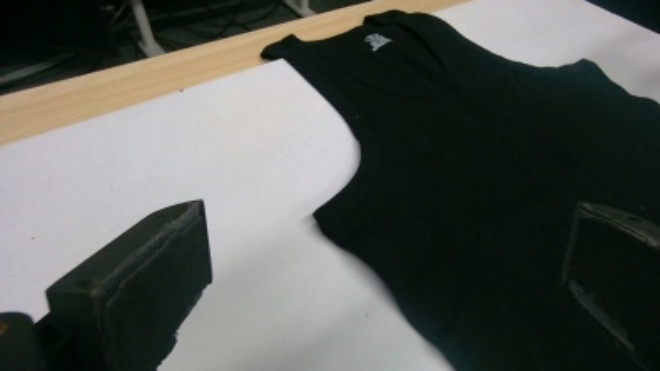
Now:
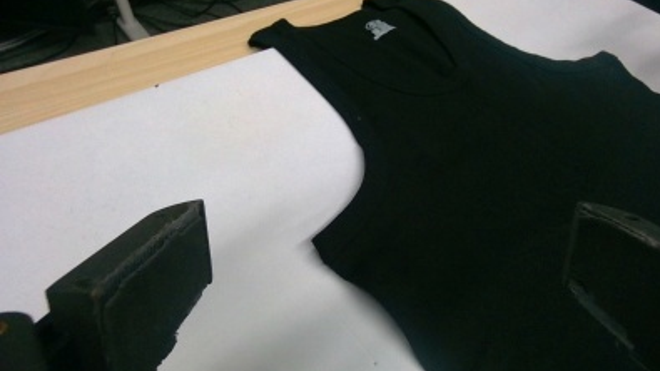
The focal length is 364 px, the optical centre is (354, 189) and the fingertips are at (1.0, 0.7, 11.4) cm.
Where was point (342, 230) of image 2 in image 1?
[339, 207]
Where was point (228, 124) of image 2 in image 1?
[241, 122]
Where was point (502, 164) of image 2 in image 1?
[484, 155]
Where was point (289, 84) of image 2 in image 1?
[296, 88]
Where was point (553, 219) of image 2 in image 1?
[530, 201]
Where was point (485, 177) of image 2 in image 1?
[469, 166]
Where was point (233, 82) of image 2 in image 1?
[246, 87]
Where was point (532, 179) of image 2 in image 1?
[511, 168]
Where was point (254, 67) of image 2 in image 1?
[265, 75]
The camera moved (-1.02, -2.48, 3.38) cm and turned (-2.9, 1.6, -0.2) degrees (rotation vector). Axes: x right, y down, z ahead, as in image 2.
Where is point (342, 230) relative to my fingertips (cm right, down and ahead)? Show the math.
Same point in image 1: (339, 207)
Lens distortion: small
Corrected for the turn = (339, 207) rotated by (2.9, -1.6, 0.2) degrees = (329, 189)
Shift in y = 189 − 230 = -41 px
Pixels from centre = 189 − 189 = 0 px
Depth = (focal length × move down − pixels from centre × move ahead) ÷ shift = (364 × (-2.48) − 0 × 3.38) ÷ (-41) = (-902.72 − 0) ÷ (-41) = -902.72 ÷ (-41) = 22.0 cm
Right of the camera = (x − centre x) × depth ÷ focal length = (342 − 354) × 22.0 ÷ 364 = -0.7 cm
Down from the camera = (y − centre y) × depth ÷ focal length = (230 − 189) × 22.0 ÷ 364 = 2.5 cm
From the fingertips = (right, down, depth) − fingertips = (-0.7, 2.5, 22.0) − (1.0, 0.7, 11.4) = (-1.7, 1.8, 10.6) cm
Is that point where the fingertips would close? no
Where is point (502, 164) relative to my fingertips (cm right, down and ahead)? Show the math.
Same point in image 1: (484, 155)
Lens distortion: small
Corrected for the turn = (484, 155) rotated by (2.9, -1.6, 0.2) degrees = (474, 137)
Shift in x = 474 − 502 = -28 px
Pixels from centre = 474 − 354 = 120 px
Depth = (focal length × move right − pixels from centre × move ahead) ÷ shift = (364 × (-1.02) − 120 × 3.38) ÷ (-28) = (-371.28 − 405.6) ÷ (-28) = -776.88 ÷ (-28) = 27.7 cm
Right of the camera = (x − centre x) × depth ÷ focal length = (502 − 354) × 27.7 ÷ 364 = 11.3 cm
Down from the camera = (y − centre y) × depth ÷ focal length = (164 − 189) × 27.7 ÷ 364 = -1.9 cm
From the fingertips = (right, down, depth) − fingertips = (11.3, -1.9, 27.7) − (1.0, 0.7, 11.4) = (10.3, -2.6, 16.3) cm
Is that point where the fingertips would close? no
